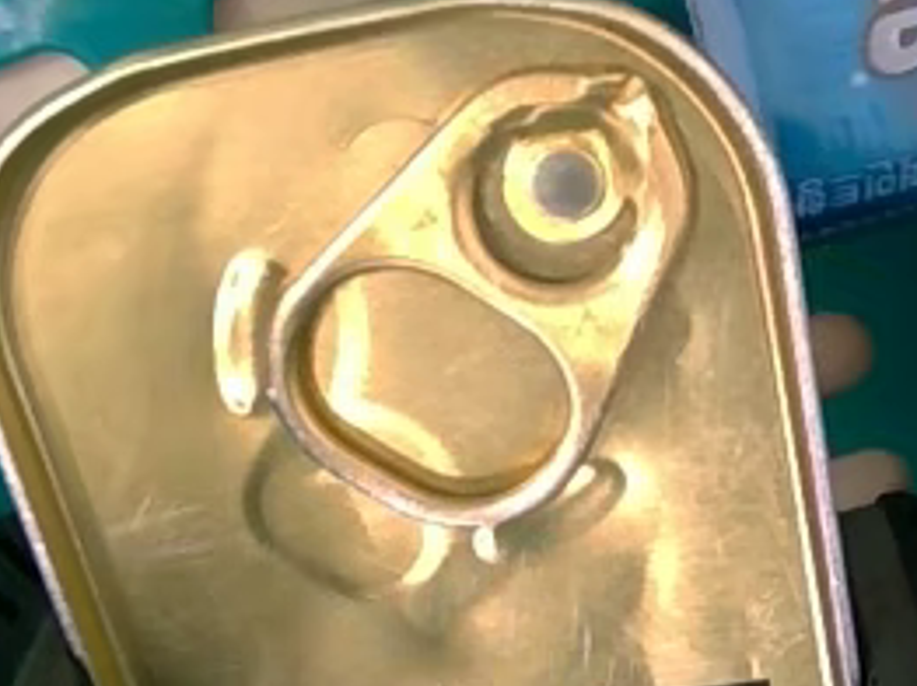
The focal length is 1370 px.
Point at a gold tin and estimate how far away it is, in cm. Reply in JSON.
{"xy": [383, 348], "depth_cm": 9.9}
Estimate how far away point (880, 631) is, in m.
0.103
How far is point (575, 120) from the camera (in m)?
0.096
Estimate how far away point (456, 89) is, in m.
0.096
